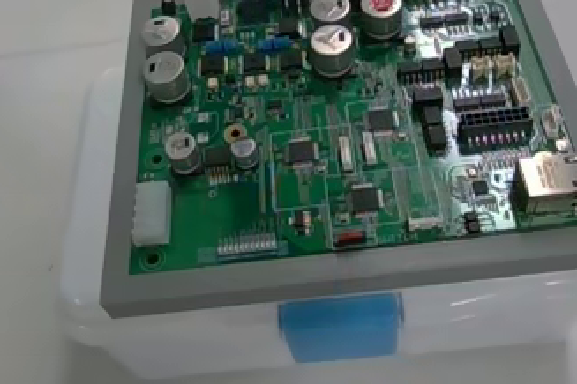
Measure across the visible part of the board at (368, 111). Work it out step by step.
Real size ≈ 17.0 cm
Opposite edges: (140, 136), (551, 92)
Apparent size = √((551 − 140)² + (136 − 92)²) = 413 px
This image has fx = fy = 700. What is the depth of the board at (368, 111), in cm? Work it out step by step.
Depth = focal length × real size ÷ apparent size = 700 × 17.0 ÷ 413 = 28.8 cm
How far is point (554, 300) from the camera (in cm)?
30.8
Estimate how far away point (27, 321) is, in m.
0.40
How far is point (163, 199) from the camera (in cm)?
26.3
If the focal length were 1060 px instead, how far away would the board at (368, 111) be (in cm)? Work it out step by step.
Depth = focal length × real size ÷ apparent size = 1060 × 17.0 ÷ 413 = 43.6 cm
